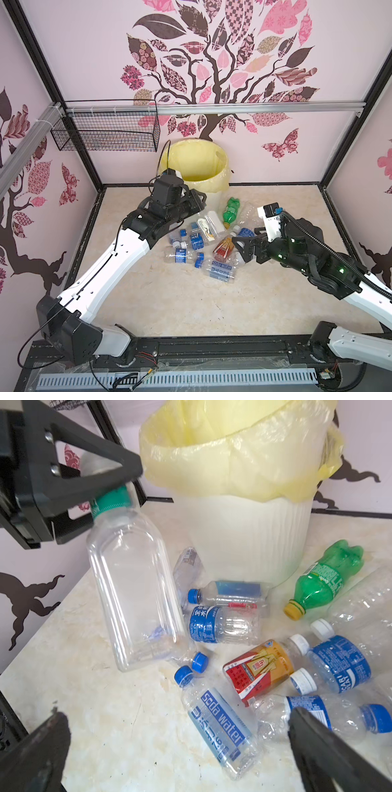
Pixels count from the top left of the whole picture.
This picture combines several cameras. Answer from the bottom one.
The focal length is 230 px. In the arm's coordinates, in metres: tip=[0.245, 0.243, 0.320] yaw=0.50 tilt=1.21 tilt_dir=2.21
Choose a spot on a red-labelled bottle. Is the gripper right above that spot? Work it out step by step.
Red-labelled bottle: at (256, 669)
Spot straight below the gripper: (252, 778)
Offset right in the picture ≈ 0.036 m
Offset up in the picture ≈ 0.114 m
Picture right, in the arm's axes = (cos(yaw), sin(yaw)) = (cos(0.50), sin(0.50)) = (0.878, 0.479)
Picture up, in the arm's axes = (-sin(yaw), cos(yaw)) = (-0.479, 0.878)
Move = offset right × picture right + offset up × picture up = 0.036 × (0.878, 0.479) + 0.114 × (-0.479, 0.878) = (-0.023, 0.117) m
Goal = tip + move = (0.245, 0.243) + (-0.023, 0.117) = (0.222, 0.360) m
Distance to move = √((-0.023)² + 0.117²) = 0.119 m
Lined up (within 0.02 m)? 0.119 ≥ 0.02, so no
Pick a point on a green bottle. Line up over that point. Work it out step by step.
Green bottle: at (322, 575)
Spot straight below the gripper: (252, 778)
Offset right in the picture ≈ 0.174 m
Offset up in the picture ≈ 0.242 m
Picture right, in the arm's axes = (cos(yaw), sin(yaw)) = (cos(0.50), sin(0.50)) = (0.878, 0.479)
Picture up, in the arm's axes = (-sin(yaw), cos(yaw)) = (-0.479, 0.878)
Move = offset right × picture right + offset up × picture up = 0.174 × (0.878, 0.479) + 0.242 × (-0.479, 0.878) = (0.037, 0.296) m
Goal = tip + move = (0.245, 0.243) + (0.037, 0.296) = (0.282, 0.539) m
Distance to move = √(0.037² + 0.296²) = 0.298 m
Already lined up (within 0.02 m)? 0.298 ≥ 0.02, so no
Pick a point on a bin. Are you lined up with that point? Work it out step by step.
Bin: at (242, 540)
Spot straight below the gripper: (252, 778)
Offset right in the picture ≈ 0.059 m, ignoring height (the point only appears left of the landing spot because of the viewpoint)
Offset up in the picture ≈ 0.271 m
Picture right, in the arm's axes = (cos(yaw), sin(yaw)) = (cos(0.50), sin(0.50)) = (0.878, 0.479)
Picture up, in the arm's axes = (-sin(yaw), cos(yaw)) = (-0.479, 0.878)
Move = offset right × picture right + offset up × picture up = 0.059 × (0.878, 0.479) + 0.271 × (-0.479, 0.878) = (-0.078, 0.266) m
Goal = tip + move = (0.245, 0.243) + (-0.078, 0.266) = (0.167, 0.509) m
Distance to move = √((-0.078)² + 0.266²) = 0.277 m
Lined up (within 0.02 m)? 0.277 ≥ 0.02, so no
